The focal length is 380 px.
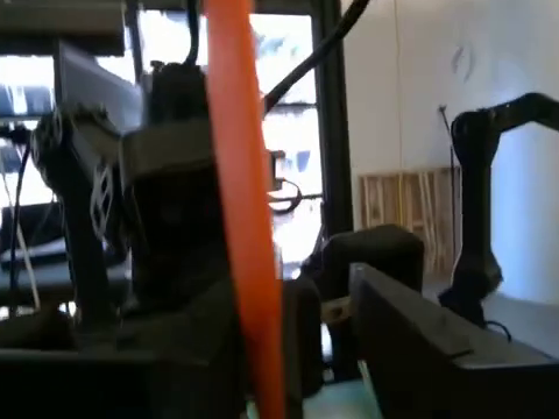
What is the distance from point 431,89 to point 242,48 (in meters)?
3.54

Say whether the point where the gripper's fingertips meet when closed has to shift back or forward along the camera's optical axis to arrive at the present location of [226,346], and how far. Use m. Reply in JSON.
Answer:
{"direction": "back", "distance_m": 0.044}

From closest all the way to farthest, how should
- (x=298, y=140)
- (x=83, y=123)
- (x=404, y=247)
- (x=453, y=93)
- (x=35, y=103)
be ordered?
1. (x=404, y=247)
2. (x=83, y=123)
3. (x=35, y=103)
4. (x=453, y=93)
5. (x=298, y=140)

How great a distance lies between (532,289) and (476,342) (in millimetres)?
3488

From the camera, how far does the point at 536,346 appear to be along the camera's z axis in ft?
7.51

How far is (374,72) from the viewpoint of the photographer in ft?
10.47

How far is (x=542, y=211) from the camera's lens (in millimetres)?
2813

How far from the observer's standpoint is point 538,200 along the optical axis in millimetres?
2814

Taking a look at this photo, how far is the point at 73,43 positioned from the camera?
9.051ft

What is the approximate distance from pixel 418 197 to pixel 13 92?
3.43 metres

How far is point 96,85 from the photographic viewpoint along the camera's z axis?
0.89 m

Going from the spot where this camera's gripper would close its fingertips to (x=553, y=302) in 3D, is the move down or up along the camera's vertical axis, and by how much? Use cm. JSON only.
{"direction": "down", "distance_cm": 67.8}

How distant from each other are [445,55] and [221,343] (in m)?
3.59

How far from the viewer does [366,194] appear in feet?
11.28

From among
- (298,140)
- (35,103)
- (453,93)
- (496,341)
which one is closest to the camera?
(496,341)

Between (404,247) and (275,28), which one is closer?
(404,247)

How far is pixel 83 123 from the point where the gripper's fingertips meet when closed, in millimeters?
375

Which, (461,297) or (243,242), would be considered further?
(461,297)

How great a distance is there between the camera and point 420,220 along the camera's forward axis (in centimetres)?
358.3

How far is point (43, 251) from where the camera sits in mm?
972

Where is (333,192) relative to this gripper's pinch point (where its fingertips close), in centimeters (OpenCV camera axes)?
(7.2, -4.5, 44.4)

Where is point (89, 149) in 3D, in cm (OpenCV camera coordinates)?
(-18.8, -5.9, 36.4)

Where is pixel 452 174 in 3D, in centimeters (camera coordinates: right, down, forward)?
(161.6, -33.2, 357.4)

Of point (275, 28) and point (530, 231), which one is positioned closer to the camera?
point (530, 231)

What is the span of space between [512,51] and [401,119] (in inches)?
35.83

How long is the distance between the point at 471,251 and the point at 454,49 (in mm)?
3004

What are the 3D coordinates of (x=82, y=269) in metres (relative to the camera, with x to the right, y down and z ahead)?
(-0.245, 0.074, 0.457)
